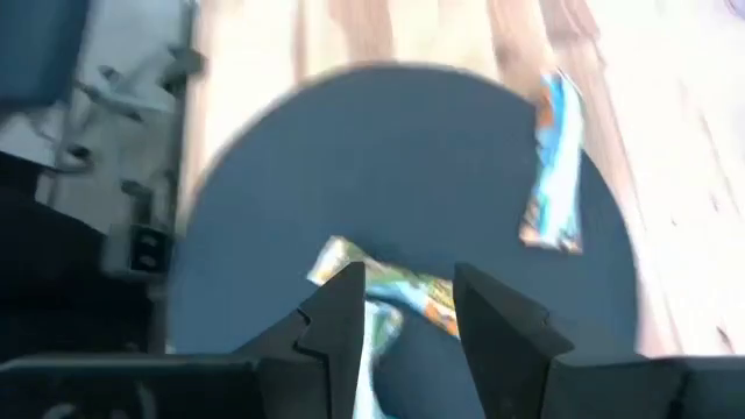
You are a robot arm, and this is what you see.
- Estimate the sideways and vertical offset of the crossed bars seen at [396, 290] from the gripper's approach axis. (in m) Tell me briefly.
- Go 0.01 m right and 0.09 m down.
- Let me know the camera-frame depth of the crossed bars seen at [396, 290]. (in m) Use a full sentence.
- The distance from the camera to the crossed bars seen at [396, 290] comes out to 0.27 m.
